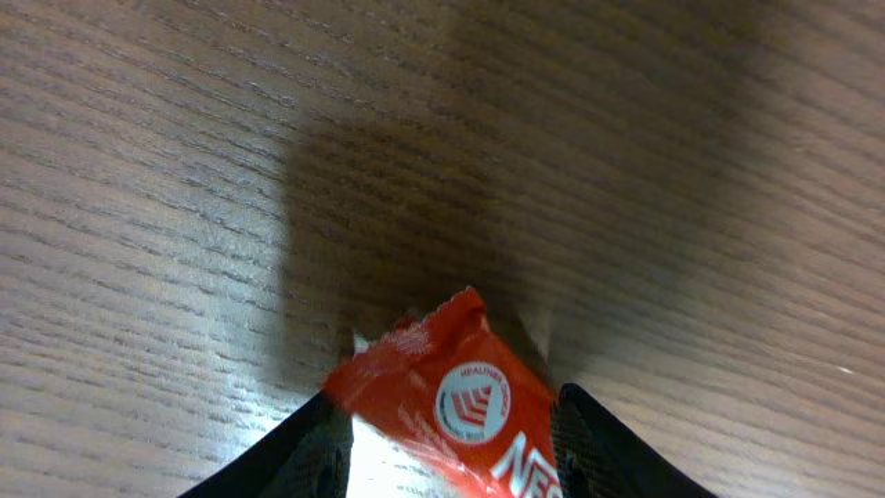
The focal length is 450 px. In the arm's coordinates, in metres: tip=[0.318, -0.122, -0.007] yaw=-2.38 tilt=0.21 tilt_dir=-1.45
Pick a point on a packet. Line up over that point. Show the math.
Packet: at (440, 386)
Where the gripper would land: (441, 408)
Error right in the picture ≈ 0.000 m
Error up in the picture ≈ 0.008 m
Picture right, in the arm's axes = (cos(yaw), sin(yaw)) = (cos(-2.38), sin(-2.38)) = (-0.724, -0.690)
Picture up, in the arm's axes = (-sin(yaw), cos(yaw)) = (0.690, -0.724)
Move = error right × picture right + error up × picture up = 0.000 × (-0.724, -0.690) + 0.008 × (0.690, -0.724) = (0.006, -0.006) m
Goal = tip + move = (0.318, -0.122) + (0.006, -0.006) = (0.324, -0.128) m
Distance to move = √(0.006² + (-0.006)²) = 0.008 m
Lined up to begin with (within 0.02 m)? 0.008 < 0.02, so yes
